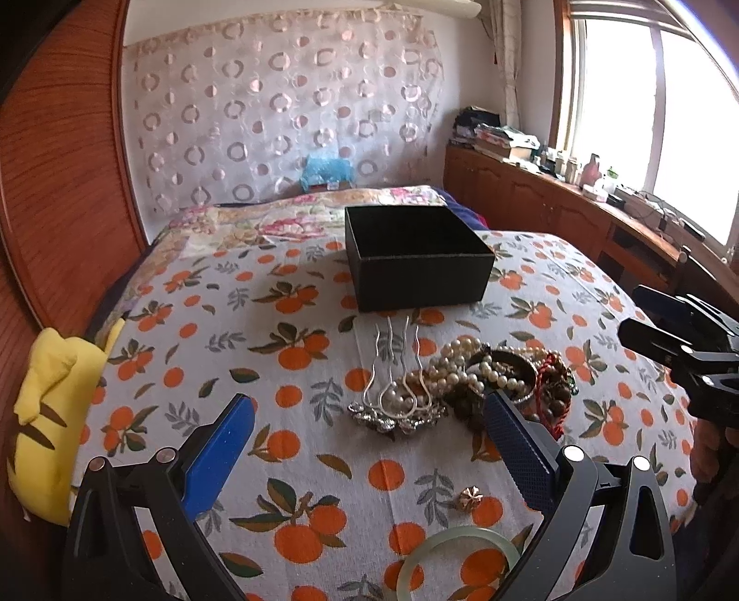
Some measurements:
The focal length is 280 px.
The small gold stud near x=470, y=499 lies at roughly five inches from the camera.
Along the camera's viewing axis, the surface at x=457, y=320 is ten inches out.
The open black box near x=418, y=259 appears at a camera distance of nine inches.
